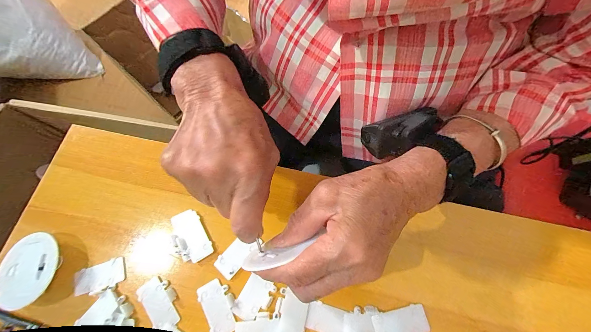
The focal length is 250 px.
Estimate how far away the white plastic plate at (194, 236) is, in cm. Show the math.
Edge pixels: (177, 214), (199, 261)
Actual size ≈ 5.2 cm
Size in the image = √((199 − 177)² + (261 − 214)²) = 52 px
Distance from the camera = focal length × actual size / size in the image = 250 × 5.2 / 52 = 25.0 cm
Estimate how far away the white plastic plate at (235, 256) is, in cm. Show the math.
Edge pixels: (255, 241), (223, 276)
Actual size ≈ 4.7 cm
Size in the image = √((255 − 223)² + (276 − 241)²) = 47 px
Distance from the camera = focal length × actual size / size in the image = 250 × 4.7 / 47 = 25.0 cm
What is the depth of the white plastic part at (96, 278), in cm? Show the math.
Edge pixels: (74, 287), (125, 269)
Actual size ≈ 5.2 cm
Size in the image = √((125 − 74)² + (287 − 269)²) = 54 px
Distance from the camera = focal length × actual size / size in the image = 250 × 5.2 / 54 = 24.1 cm
